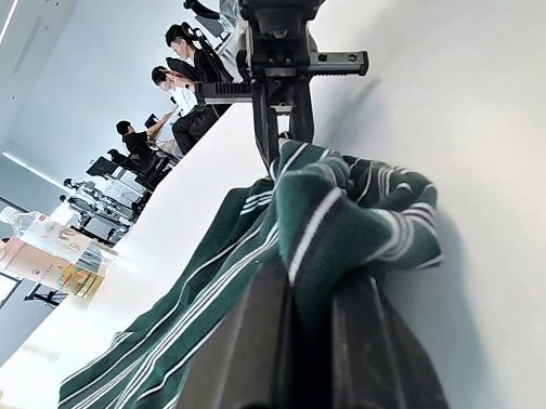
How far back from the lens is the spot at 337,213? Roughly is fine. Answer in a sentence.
The z-distance from the camera to the spot at 337,213 is 0.07 m.
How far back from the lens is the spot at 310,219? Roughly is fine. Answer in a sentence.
The z-distance from the camera to the spot at 310,219 is 0.07 m.
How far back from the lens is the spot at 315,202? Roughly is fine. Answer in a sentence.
The z-distance from the camera to the spot at 315,202 is 0.07 m.
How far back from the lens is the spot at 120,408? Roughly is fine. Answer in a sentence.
The z-distance from the camera to the spot at 120,408 is 0.18 m.
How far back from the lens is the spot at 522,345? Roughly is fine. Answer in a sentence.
The z-distance from the camera to the spot at 522,345 is 0.08 m.
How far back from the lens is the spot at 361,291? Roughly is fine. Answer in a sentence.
The z-distance from the camera to the spot at 361,291 is 0.06 m.
